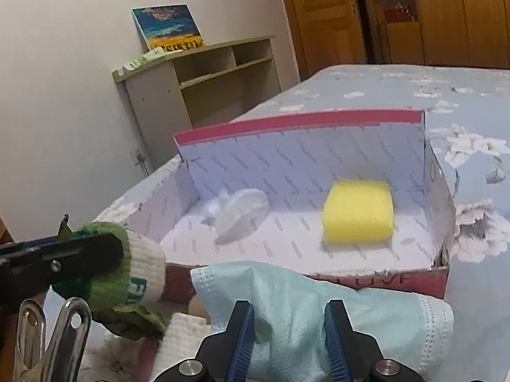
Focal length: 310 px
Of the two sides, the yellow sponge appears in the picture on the right.
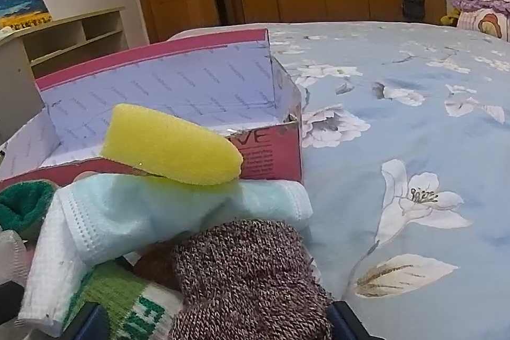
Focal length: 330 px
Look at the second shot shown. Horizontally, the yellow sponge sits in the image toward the left.
